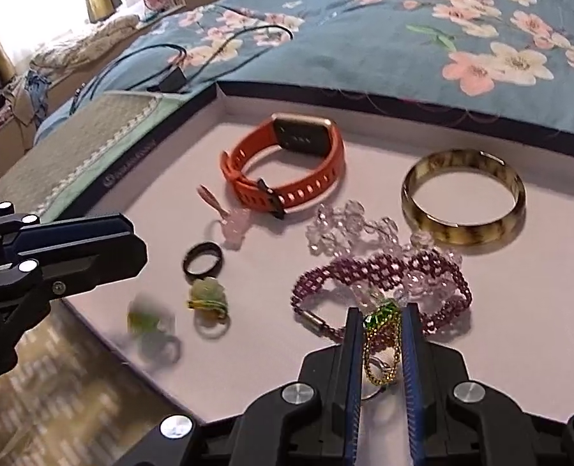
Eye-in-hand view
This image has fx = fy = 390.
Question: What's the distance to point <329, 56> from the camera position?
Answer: 45.6 cm

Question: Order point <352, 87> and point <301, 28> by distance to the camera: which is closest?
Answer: Point <352, 87>

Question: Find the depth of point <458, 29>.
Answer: 43.4 cm

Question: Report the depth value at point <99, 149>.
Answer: 33.2 cm

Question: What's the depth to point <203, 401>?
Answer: 14.7 cm

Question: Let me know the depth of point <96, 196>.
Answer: 23.0 cm

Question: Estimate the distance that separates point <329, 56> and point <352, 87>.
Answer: 7.0 cm

